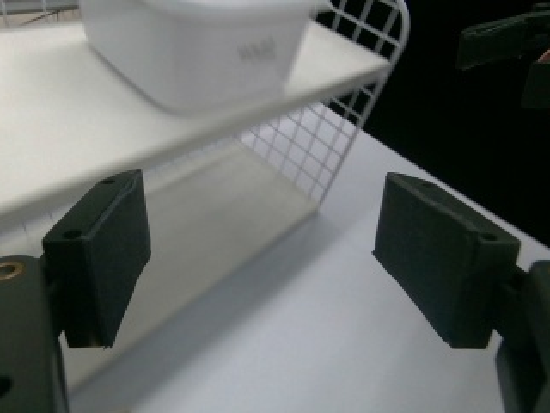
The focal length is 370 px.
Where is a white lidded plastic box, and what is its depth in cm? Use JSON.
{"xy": [201, 49], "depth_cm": 19.6}
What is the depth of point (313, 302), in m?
0.38
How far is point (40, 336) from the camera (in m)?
0.06
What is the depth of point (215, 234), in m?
0.40
